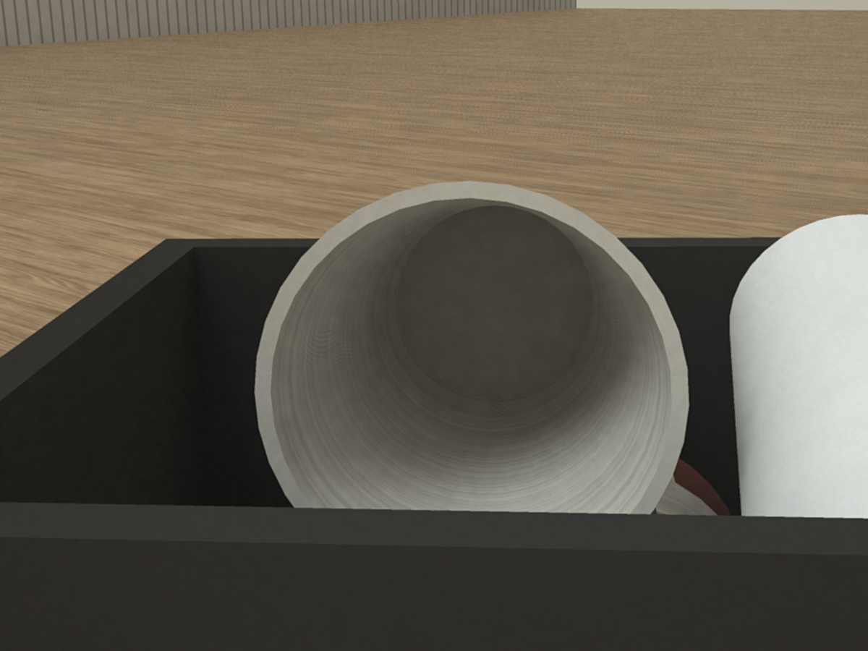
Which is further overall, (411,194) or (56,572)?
(411,194)

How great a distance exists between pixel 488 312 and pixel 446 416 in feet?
0.099

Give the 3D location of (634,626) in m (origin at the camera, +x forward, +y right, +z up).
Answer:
(0.171, 0.028, -0.041)

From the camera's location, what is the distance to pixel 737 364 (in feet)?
0.891

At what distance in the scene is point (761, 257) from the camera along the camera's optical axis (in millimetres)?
288

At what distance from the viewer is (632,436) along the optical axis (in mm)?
246

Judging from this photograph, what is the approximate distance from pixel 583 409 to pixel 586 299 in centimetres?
3.8

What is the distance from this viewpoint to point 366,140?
1.464 m

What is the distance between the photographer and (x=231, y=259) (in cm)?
35.8

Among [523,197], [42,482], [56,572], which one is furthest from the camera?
[42,482]

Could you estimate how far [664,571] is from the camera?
168 millimetres

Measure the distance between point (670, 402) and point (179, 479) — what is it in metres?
0.170

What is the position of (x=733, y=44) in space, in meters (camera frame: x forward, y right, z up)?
(2.972, 0.719, 0.674)

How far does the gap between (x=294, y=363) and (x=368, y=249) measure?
3.2 centimetres

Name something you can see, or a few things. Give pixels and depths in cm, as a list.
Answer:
- cup (471,362): 31.8 cm

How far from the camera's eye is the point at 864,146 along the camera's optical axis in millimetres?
1333

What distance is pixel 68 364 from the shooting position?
0.871 feet
